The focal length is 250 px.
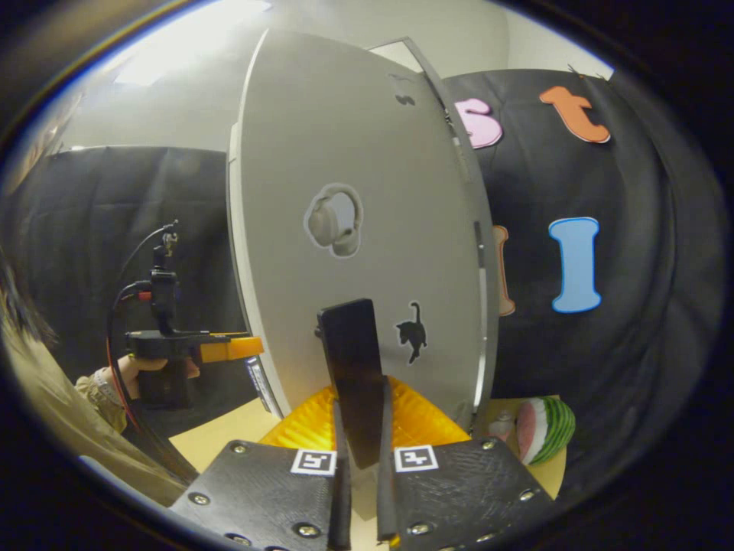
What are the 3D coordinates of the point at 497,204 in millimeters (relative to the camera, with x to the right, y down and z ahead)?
(308, -191, 505)

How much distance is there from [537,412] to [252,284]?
0.58m

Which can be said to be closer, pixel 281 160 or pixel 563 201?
pixel 281 160

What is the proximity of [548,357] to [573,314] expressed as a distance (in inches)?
5.50

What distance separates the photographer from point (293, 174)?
0.13 meters

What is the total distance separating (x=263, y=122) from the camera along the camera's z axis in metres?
0.11

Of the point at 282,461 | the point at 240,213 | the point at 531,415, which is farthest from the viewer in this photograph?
the point at 531,415

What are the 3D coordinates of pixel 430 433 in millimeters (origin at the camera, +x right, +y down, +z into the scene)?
(26, 71, 77)

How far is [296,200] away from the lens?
0.13 m

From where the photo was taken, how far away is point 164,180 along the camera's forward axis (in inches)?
20.26

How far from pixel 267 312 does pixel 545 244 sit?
1.905ft

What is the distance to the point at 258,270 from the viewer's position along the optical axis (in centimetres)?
11.4

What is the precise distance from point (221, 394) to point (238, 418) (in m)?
0.10

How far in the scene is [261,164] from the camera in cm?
11.5

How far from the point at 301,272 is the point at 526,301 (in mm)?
549

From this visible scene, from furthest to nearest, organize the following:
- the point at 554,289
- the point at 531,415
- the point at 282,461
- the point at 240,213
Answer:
the point at 554,289, the point at 531,415, the point at 240,213, the point at 282,461

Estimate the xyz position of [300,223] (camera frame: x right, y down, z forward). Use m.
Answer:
(-0.036, -0.032, 0.130)

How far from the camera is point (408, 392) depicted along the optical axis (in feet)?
0.38

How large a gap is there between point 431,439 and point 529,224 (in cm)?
56.9

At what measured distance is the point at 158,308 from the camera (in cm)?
21.7

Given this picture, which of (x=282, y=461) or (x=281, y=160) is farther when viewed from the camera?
(x=281, y=160)

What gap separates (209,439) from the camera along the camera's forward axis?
0.45 meters

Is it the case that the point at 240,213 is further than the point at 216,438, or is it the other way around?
the point at 216,438
